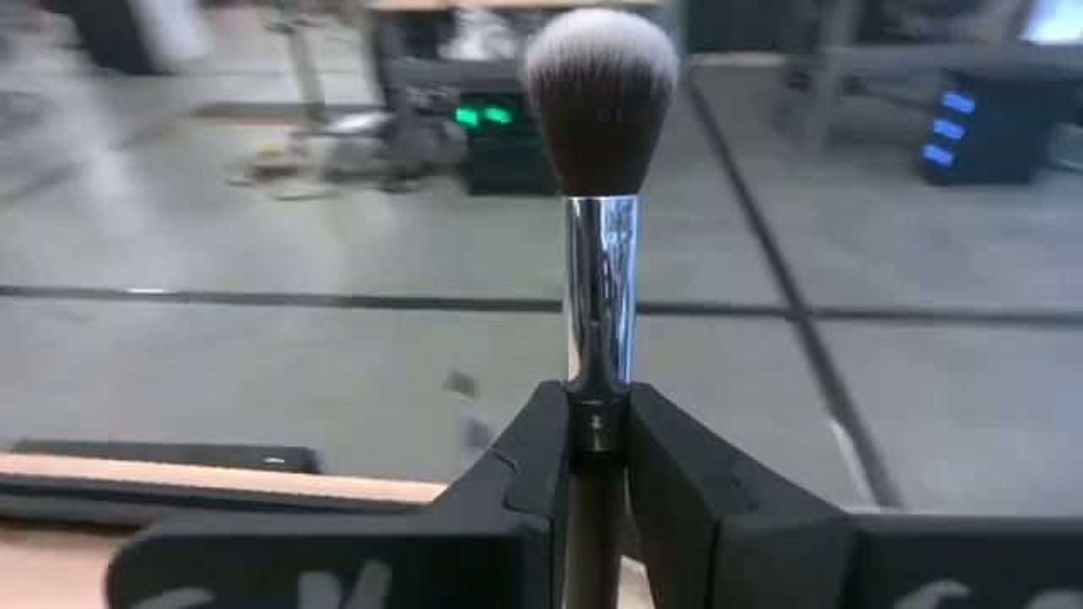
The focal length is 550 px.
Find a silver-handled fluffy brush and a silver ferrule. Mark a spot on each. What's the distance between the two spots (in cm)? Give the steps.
Silver-handled fluffy brush: at (599, 53), depth ≈ 8.4 cm
Silver ferrule: at (599, 217), depth ≈ 8.9 cm
Offset in the image plane ≈ 2.4 cm
Depth offset = 8.9 - 8.4 = 0.5 cm
Total distance = sqrt(offset in the image plane^2 + depth offset^2) = sqrt(2.4^2 + 0.5^2) = 2.5 cm
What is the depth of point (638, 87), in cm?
8.5
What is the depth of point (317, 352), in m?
1.714
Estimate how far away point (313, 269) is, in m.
2.126
